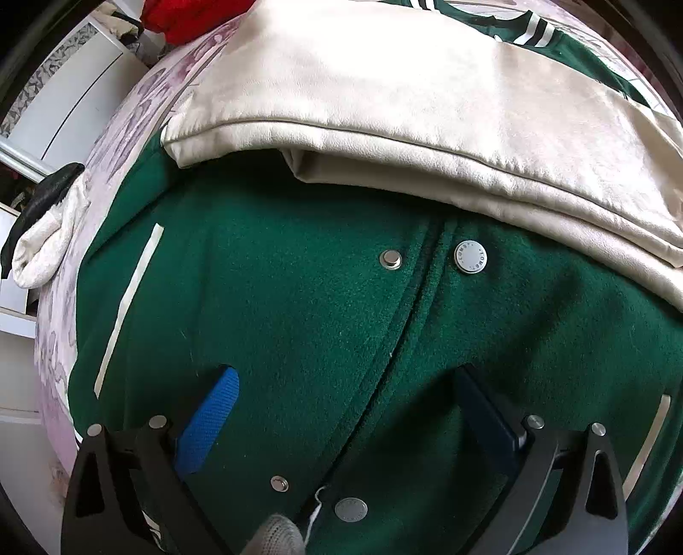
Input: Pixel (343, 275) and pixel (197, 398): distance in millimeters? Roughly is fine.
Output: 83mm.
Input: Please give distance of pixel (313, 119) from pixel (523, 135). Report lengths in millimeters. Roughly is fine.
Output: 104mm.
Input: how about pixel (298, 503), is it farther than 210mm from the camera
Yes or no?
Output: No.
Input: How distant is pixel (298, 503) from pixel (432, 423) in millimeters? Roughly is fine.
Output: 82mm.
